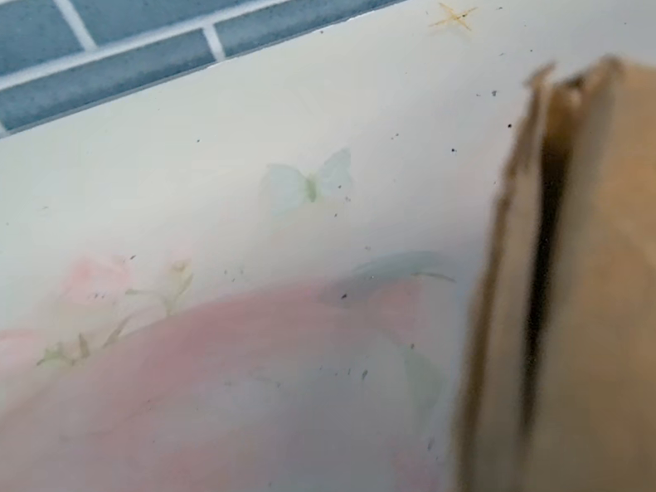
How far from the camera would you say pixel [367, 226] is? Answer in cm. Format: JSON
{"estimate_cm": 25.5}

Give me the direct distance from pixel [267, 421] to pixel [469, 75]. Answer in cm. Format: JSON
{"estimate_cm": 19.5}

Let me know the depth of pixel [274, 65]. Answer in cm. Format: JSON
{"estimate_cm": 34.1}

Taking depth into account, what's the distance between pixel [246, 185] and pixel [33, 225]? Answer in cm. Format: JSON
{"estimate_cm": 9.4}

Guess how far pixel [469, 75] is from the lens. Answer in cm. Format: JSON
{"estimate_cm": 30.0}

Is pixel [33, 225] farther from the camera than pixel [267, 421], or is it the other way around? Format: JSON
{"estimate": "pixel [33, 225]"}

